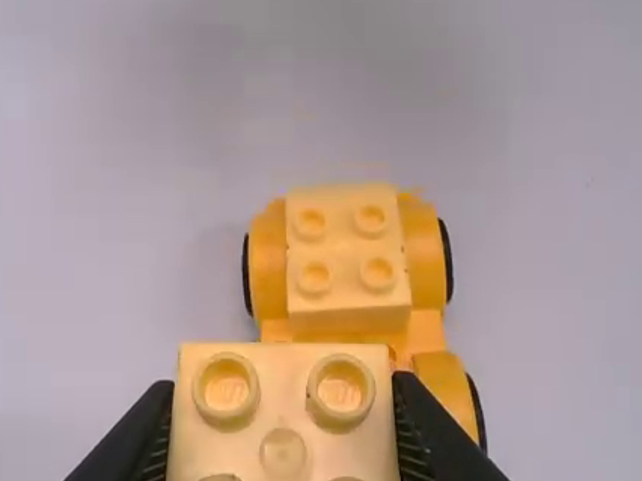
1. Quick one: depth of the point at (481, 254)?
20.0 centimetres
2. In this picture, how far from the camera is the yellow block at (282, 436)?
8.2 centimetres
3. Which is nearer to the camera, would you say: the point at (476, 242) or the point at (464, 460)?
the point at (464, 460)
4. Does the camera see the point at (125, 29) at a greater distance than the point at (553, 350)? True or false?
true
